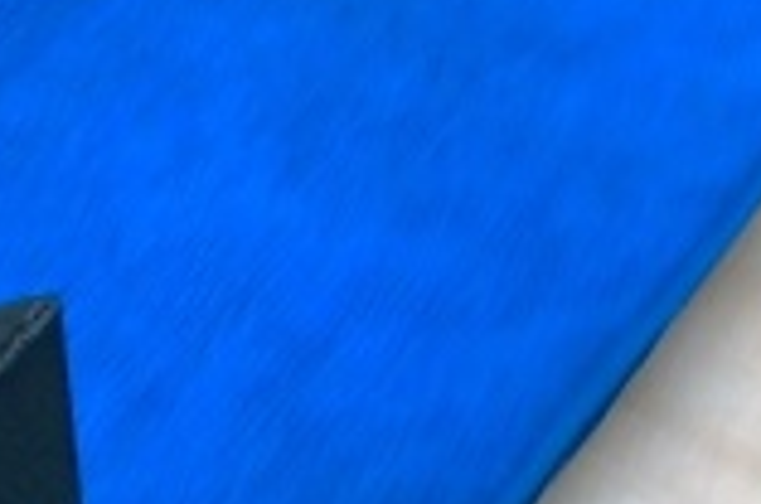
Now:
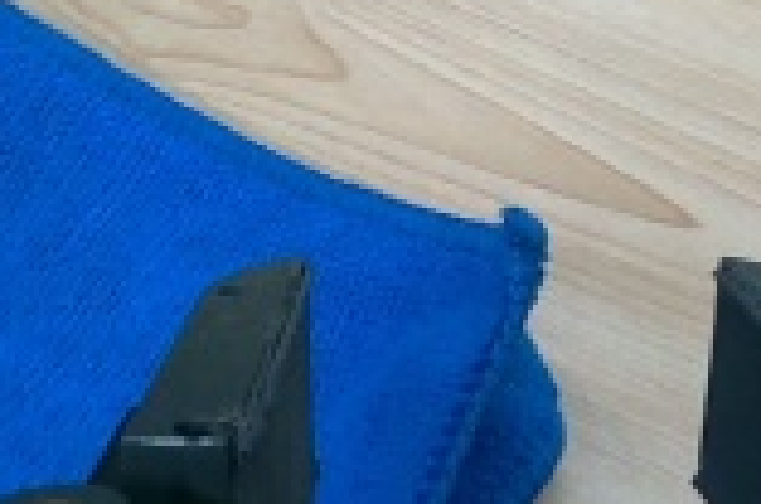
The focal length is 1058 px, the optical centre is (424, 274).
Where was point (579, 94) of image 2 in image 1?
out of view
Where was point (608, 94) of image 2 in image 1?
out of view
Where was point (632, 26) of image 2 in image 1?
out of view
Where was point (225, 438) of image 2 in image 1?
on the gripper
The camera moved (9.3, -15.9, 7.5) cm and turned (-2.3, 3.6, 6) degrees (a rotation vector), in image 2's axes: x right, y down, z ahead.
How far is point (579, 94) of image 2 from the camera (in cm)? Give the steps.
Match in image 1: out of view, so can't triangulate
Depth ≈ 19.9 cm
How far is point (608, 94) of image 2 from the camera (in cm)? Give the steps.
Match in image 1: out of view, so can't triangulate
Depth ≈ 19.9 cm
